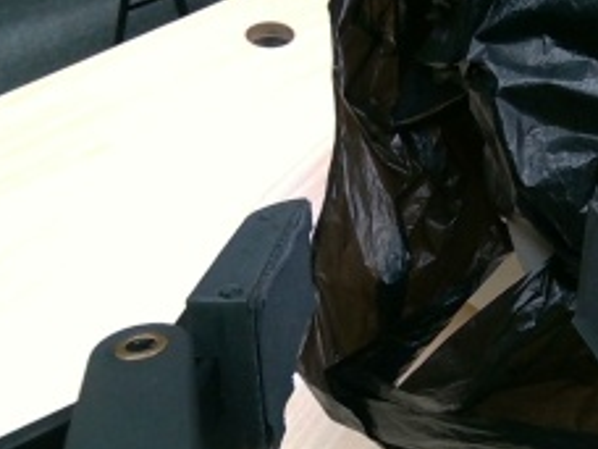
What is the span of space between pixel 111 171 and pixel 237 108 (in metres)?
0.119

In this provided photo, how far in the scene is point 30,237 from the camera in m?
0.432

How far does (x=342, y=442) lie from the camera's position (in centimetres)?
33.0

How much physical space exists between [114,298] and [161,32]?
0.319 metres

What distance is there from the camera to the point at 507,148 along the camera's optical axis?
0.399 ft

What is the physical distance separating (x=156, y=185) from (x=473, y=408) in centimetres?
35.0

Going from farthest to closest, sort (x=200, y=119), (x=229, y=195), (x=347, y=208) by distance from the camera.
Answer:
1. (x=200, y=119)
2. (x=229, y=195)
3. (x=347, y=208)

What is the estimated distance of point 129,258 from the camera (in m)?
0.417

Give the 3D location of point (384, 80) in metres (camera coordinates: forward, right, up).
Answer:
(0.192, 0.030, 0.049)

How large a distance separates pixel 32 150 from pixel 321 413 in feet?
1.034

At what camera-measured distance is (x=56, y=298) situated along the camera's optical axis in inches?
15.67

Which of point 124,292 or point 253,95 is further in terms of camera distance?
point 253,95

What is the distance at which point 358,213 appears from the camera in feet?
0.661

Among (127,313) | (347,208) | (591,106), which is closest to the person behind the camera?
(591,106)

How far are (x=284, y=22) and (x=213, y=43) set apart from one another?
0.083 metres

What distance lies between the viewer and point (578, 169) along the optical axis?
0.117 m

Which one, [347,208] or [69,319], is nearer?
[347,208]

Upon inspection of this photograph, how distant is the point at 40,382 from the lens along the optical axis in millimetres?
361

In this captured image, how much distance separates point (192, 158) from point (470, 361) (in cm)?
36.4

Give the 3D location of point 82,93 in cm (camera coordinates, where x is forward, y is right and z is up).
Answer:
(53.8, -18.6, 11.6)

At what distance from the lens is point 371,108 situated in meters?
0.197

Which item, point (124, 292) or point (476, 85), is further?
point (124, 292)

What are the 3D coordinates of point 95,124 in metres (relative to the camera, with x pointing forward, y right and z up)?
(0.511, -0.166, 0.084)
